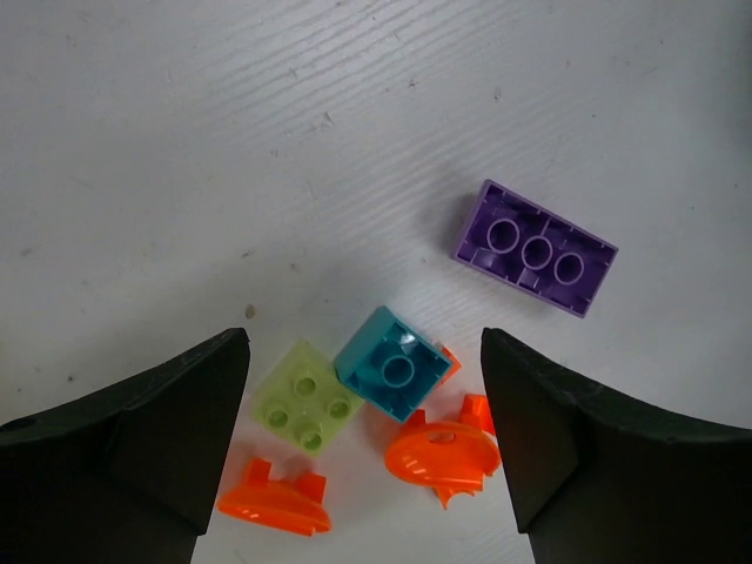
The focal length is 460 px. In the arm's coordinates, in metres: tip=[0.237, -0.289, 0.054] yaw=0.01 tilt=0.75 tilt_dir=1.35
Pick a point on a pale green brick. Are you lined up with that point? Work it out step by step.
Pale green brick: at (301, 402)
Where the gripper would land if it went straight down: (345, 313)
Gap right in the image ≈ -0.019 m
Gap up in the image ≈ -0.029 m
Image right, in the arm's axes = (cos(yaw), sin(yaw)) = (cos(0.01), sin(0.01)) = (1.000, 0.010)
Image up, in the arm's axes = (-sin(yaw), cos(yaw)) = (-0.010, 1.000)
Move = gap right * image right + gap up * image up = -0.019 * (1.000, 0.010) + (-0.029) * (-0.010, 1.000) = (-0.019, -0.029) m
Target = tip + move = (0.237, -0.289) + (-0.019, -0.029) = (0.218, -0.318) m
Length of the move = sqrt((-0.019)^2 + (-0.029)^2) = 0.035 m
Lined up (within 0.02 m)? 0.035 >= 0.02, so no
